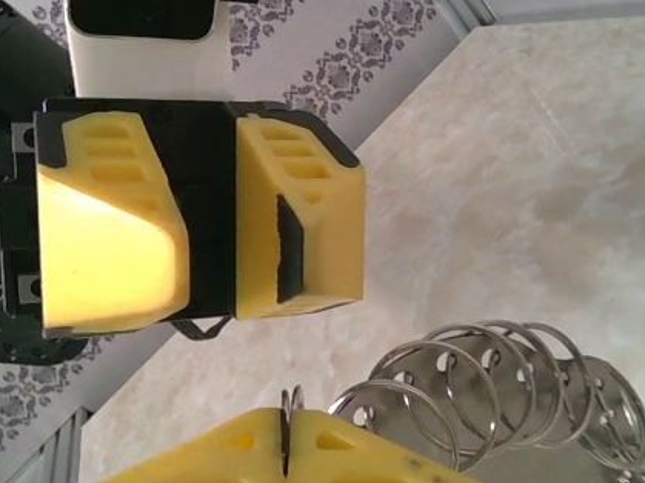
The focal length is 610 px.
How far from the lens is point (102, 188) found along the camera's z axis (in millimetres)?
115

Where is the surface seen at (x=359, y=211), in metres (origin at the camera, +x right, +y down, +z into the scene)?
(0.008, -0.007, 0.140)

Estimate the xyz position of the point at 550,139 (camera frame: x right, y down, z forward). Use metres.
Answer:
(0.186, -0.084, 0.502)

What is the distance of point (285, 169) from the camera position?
0.462 feet

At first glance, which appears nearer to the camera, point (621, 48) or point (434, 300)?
point (434, 300)

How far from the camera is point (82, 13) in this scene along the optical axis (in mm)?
161

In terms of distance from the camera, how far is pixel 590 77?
522 mm

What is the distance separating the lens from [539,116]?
1.754 ft

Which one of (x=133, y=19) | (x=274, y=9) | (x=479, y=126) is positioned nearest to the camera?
(x=133, y=19)

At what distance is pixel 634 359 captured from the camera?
32.4 centimetres

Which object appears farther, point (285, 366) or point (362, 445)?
point (285, 366)

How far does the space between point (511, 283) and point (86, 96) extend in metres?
0.326

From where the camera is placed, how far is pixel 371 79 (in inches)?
31.17

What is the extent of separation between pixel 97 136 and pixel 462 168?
1.501ft

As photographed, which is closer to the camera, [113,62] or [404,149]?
[113,62]

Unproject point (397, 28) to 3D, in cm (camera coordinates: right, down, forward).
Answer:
(9.8, -27.8, 78.4)

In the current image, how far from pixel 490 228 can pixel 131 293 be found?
0.400m

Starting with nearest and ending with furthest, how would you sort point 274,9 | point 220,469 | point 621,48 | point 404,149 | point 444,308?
point 220,469
point 444,308
point 621,48
point 404,149
point 274,9

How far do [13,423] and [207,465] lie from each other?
0.811 meters

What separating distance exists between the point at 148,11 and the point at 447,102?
549mm

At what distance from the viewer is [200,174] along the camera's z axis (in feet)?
0.601

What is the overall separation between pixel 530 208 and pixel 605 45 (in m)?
0.193

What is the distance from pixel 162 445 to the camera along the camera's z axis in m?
0.583
